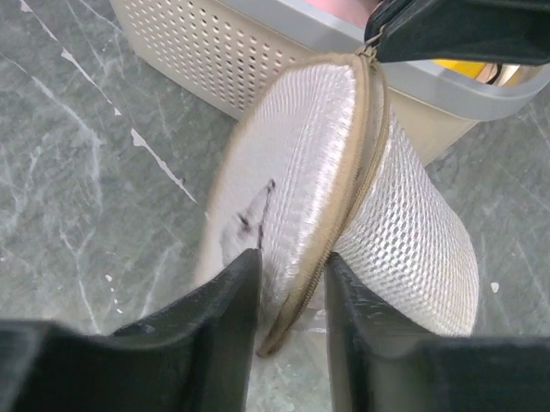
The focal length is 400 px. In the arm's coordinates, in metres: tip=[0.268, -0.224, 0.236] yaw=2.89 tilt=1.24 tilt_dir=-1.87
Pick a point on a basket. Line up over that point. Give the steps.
Basket: at (218, 35)
Where the gripper would land: (292, 258)
Offset right in the picture ≈ -0.049 m
Offset up in the picture ≈ 0.187 m
Picture right, in the arm's axes = (cos(yaw), sin(yaw)) = (cos(2.89), sin(2.89)) = (-0.969, 0.249)
Picture up, in the arm's axes = (-sin(yaw), cos(yaw)) = (-0.249, -0.969)
Move = offset right · picture right + offset up · picture up = -0.049 · (-0.969, 0.249) + 0.187 · (-0.249, -0.969) = (0.001, -0.193) m
Target = tip + move = (0.268, -0.224) + (0.001, -0.193) = (0.269, -0.417) m
Length of the move = √(0.001² + (-0.193)²) = 0.193 m
Lined up before moving (within 0.02 m)? 0.193 ≥ 0.02, so no
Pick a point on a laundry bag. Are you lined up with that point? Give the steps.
Laundry bag: at (325, 190)
Where the gripper would land: (292, 258)
Offset right in the picture ≈ 0.009 m
Offset up in the picture ≈ 0.019 m
Picture right, in the arm's axes = (cos(yaw), sin(yaw)) = (cos(2.89), sin(2.89)) = (-0.969, 0.249)
Picture up, in the arm's axes = (-sin(yaw), cos(yaw)) = (-0.249, -0.969)
Move = offset right · picture right + offset up · picture up = 0.009 · (-0.969, 0.249) + 0.019 · (-0.249, -0.969) = (-0.013, -0.016) m
Target = tip + move = (0.268, -0.224) + (-0.013, -0.016) = (0.255, -0.240) m
Length of the move = √((-0.013)² + (-0.016)²) = 0.021 m
Lined up (within 0.02 m)? 0.021 ≥ 0.02, so no
